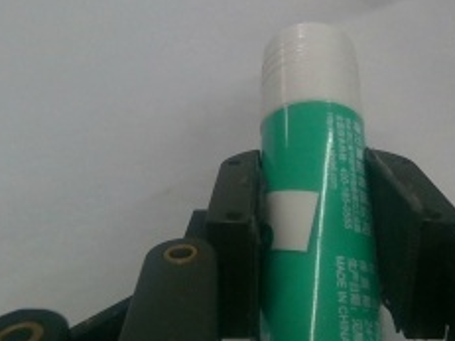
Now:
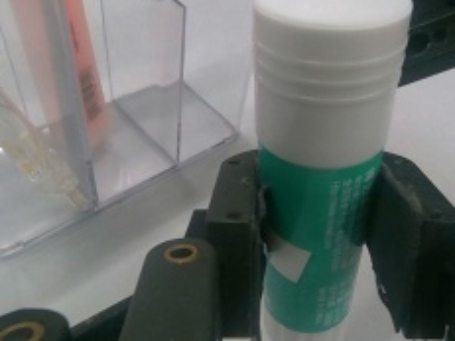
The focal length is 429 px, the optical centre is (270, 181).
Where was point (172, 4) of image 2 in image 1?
out of view
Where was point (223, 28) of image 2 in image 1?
out of view
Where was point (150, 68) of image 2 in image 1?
out of view
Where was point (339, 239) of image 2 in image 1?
moved
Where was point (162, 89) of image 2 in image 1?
out of view
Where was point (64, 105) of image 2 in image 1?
out of view
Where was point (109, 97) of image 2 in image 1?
out of view
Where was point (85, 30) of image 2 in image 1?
out of view
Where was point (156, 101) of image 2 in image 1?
out of view
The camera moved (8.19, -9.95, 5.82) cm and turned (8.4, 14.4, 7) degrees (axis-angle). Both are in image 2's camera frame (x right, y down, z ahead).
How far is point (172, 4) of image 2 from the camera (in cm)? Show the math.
Match in image 1: out of view, so can't triangulate
Depth: about 13.6 cm
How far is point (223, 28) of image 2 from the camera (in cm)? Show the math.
Match in image 1: out of view, so can't triangulate
Depth: about 16.0 cm
